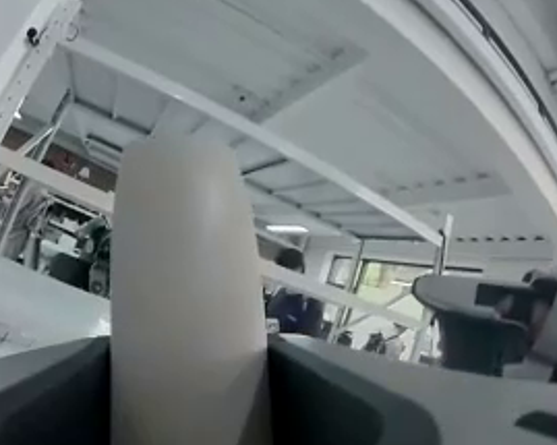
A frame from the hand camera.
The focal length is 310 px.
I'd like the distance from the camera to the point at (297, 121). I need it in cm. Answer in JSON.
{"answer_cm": 293.5}
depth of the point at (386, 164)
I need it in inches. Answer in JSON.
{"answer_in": 130.5}
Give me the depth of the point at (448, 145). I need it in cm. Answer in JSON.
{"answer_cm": 265.5}
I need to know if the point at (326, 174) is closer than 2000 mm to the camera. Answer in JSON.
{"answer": true}
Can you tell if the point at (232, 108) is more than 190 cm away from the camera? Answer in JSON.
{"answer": true}
